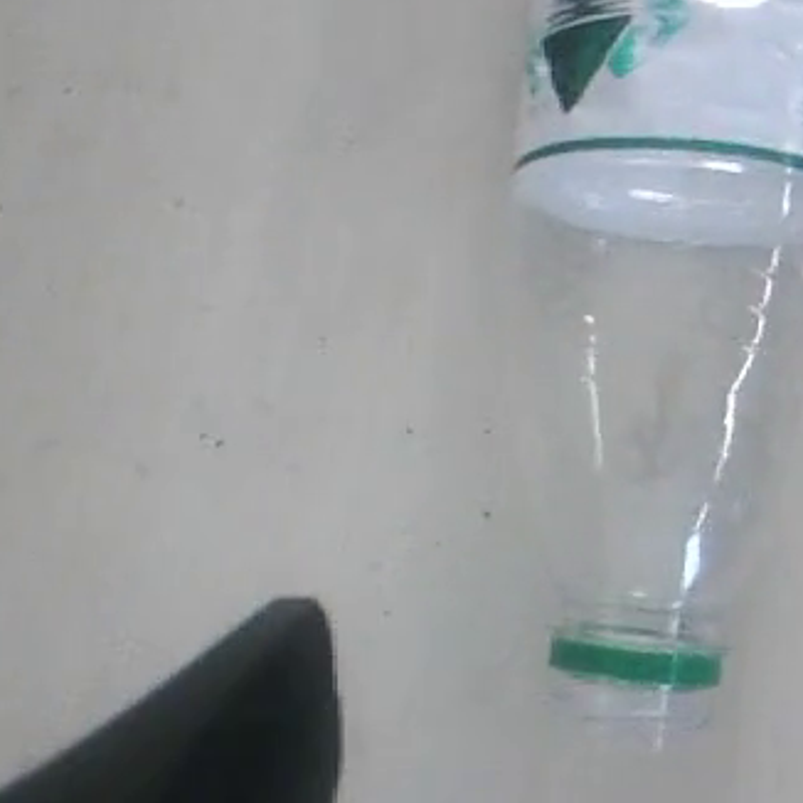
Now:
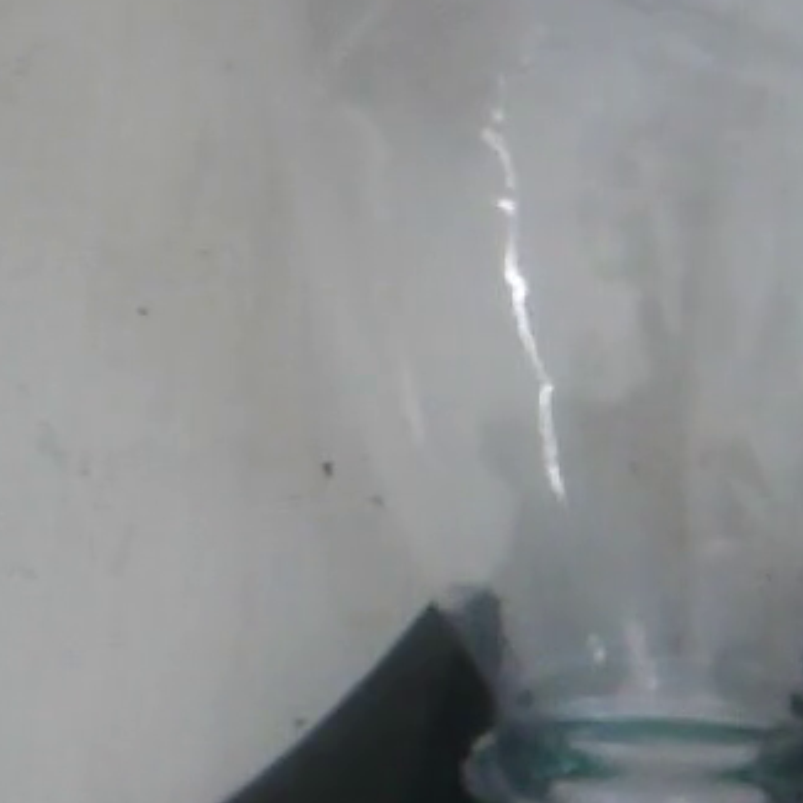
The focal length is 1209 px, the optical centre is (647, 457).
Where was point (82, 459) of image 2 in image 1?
[287, 435]
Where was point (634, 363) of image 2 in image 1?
[575, 408]
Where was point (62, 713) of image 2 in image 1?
[258, 566]
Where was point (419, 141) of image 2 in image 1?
[480, 291]
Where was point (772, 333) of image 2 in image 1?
[646, 400]
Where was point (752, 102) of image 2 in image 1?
[646, 287]
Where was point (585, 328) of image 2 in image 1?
[552, 389]
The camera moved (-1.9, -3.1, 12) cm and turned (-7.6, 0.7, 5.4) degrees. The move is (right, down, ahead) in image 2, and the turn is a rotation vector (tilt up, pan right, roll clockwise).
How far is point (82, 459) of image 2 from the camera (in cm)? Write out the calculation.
Same point in image 1: (287, 435)
Lens distortion: small
With the camera's turn undone = (287, 435) rotated by (7.6, -0.7, -5.4) degrees = (259, 308)
Disparity in x = 259 - 82 = 177 px
Pixels from centre = 259 - 647 = -388 px
Depth = (focal length * move right - pixels from centre * move ahead) / disparity = (1209 * (-1.9) - (-388) * 12) / 177 = (-2297.1 - (-4656)) / 177 = 2358.9 / 177 = 13.3 cm
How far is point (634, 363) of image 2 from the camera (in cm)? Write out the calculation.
Same point in image 1: (575, 408)
Lens distortion: small
With the camera's turn undone = (575, 408) rotated by (7.6, -0.7, -5.4) degrees = (547, 254)
Disparity in y = 254 - 363 = -109 px
Pixels from centre = 254 - 457 = -203 px
Depth = (focal length * move down - pixels from centre * move ahead) / disparity = (1209 * (-3.1) - (-203) * 12) / (-109) = (-3747.9 - (-2436)) / (-109) = -1311.9 / (-109) = 12.0 cm
